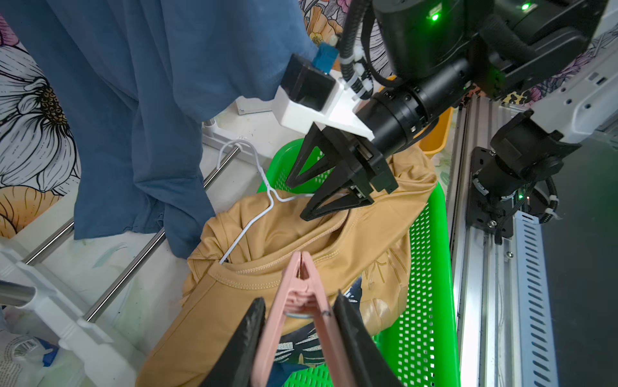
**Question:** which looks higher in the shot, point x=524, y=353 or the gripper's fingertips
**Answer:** The gripper's fingertips are higher in the shot.

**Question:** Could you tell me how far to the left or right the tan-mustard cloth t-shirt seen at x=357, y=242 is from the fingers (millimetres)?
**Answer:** Maybe 69 mm to the right.

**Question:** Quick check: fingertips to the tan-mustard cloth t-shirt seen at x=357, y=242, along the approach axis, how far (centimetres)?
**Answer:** Around 15.2 cm forward.

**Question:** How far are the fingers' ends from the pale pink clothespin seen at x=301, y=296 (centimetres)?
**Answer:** 1.1 cm.

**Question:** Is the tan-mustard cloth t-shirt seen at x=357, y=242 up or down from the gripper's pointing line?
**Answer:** It's down in the gripper's frame.

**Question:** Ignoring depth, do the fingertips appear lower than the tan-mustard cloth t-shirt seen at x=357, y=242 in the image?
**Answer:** Yes.

